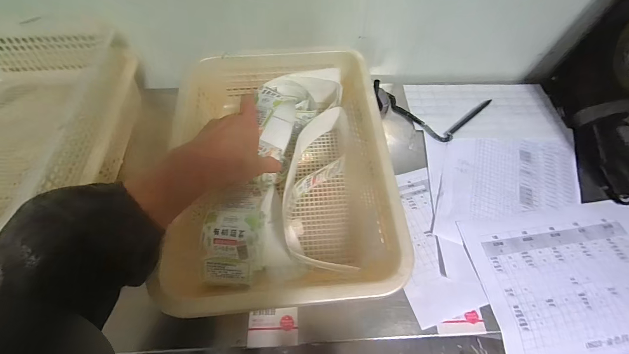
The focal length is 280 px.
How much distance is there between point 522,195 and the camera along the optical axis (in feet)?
1.441

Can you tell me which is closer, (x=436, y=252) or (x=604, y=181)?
(x=436, y=252)

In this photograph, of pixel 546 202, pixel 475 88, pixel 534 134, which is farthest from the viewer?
pixel 475 88

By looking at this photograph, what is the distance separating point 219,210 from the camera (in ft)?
0.954

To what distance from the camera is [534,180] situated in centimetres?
45.4

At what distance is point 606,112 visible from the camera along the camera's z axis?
18.50 inches

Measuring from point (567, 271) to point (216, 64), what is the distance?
568 millimetres

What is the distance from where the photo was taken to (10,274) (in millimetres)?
179

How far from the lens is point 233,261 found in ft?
0.931

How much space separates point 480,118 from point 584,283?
0.293 meters

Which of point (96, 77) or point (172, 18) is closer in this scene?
point (96, 77)

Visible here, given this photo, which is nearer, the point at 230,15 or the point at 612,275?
the point at 612,275

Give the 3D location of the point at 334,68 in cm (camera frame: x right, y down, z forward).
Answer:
(3.1, -16.8, 43.4)

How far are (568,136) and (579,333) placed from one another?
0.333 m

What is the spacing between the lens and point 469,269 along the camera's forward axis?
38.0 centimetres

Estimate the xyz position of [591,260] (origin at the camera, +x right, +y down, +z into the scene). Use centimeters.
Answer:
(38.3, 11.5, 38.7)

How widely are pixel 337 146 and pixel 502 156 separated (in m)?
0.286

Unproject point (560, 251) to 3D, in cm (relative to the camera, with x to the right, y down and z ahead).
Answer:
(34.5, 10.4, 39.3)

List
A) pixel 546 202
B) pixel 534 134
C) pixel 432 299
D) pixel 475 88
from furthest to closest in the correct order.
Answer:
pixel 475 88 > pixel 534 134 > pixel 546 202 > pixel 432 299

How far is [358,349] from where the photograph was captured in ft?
3.836

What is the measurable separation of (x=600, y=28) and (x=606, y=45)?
30 millimetres

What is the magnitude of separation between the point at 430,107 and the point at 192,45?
501mm

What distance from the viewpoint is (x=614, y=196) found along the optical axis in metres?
0.442
